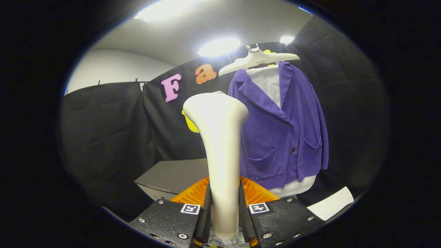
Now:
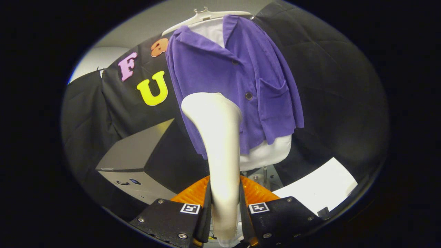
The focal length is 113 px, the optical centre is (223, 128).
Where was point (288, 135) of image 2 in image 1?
[314, 175]
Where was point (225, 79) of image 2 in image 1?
[278, 136]
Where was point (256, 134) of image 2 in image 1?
[292, 175]
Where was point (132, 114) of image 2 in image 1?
[174, 137]
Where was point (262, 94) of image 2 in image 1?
[302, 150]
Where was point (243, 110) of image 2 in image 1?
[287, 161]
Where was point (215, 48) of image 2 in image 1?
[274, 109]
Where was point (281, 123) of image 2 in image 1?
[311, 167]
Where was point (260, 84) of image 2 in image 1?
[302, 143]
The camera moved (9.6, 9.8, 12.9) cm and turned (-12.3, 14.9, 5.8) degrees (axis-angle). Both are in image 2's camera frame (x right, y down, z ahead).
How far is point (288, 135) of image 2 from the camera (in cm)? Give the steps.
Match in image 1: (314, 175)
Lens distortion: too large to triangulate
Depth: about 37.4 cm
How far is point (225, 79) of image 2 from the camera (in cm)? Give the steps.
Match in image 1: (278, 136)
Lens distortion: too large to triangulate
Depth: about 31.2 cm
